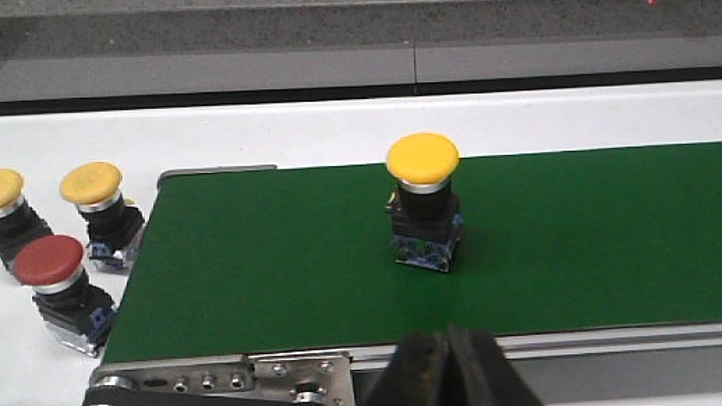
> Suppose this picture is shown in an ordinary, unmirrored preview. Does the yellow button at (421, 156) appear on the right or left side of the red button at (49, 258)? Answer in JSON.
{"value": "right"}
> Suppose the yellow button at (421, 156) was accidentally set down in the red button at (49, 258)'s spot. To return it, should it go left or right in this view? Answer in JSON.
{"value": "right"}
